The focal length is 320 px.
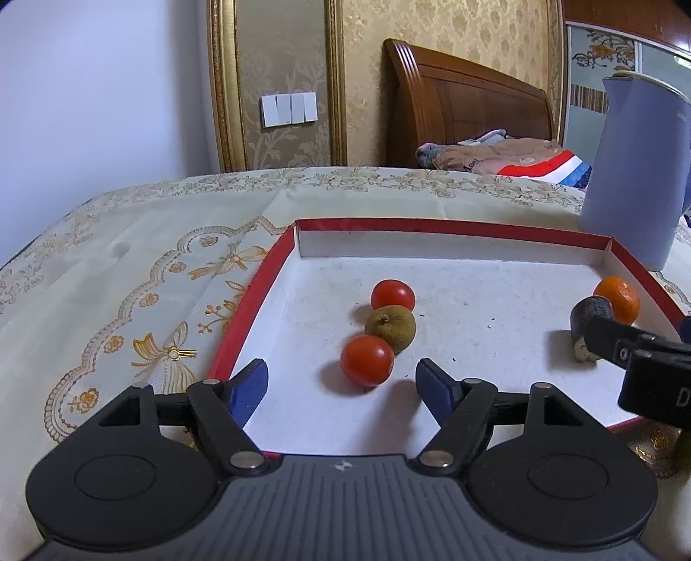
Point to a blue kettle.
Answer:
(635, 173)

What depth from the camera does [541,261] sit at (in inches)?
10.25

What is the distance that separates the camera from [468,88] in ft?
3.871

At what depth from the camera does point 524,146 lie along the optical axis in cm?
126.1

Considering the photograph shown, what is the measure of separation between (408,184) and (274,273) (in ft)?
1.030

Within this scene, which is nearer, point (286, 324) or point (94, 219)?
point (286, 324)

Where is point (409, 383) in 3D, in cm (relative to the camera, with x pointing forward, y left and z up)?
(16.9, -3.7, -5.3)

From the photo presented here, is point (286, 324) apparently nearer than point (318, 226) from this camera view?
Yes

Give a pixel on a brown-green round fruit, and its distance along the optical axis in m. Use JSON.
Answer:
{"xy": [391, 325], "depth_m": 0.174}

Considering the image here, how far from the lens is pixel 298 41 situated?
714 millimetres

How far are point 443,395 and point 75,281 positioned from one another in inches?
14.28

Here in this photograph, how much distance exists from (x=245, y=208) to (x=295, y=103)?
0.584 metres

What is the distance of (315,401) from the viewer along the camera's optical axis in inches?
6.32

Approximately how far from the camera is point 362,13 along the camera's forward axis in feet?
2.669

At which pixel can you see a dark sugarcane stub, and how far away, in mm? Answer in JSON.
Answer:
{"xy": [590, 319], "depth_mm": 155}

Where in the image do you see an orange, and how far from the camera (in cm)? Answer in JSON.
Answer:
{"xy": [618, 299], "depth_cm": 17.1}

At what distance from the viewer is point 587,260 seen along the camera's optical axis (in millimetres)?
255

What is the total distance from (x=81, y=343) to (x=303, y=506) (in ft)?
0.804

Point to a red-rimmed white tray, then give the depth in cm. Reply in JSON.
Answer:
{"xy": [277, 276], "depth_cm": 22.3}

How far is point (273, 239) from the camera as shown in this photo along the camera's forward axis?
30.5cm

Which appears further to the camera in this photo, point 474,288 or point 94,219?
point 94,219

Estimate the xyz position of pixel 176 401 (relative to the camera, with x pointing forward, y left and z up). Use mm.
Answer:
(87, 52, -36)
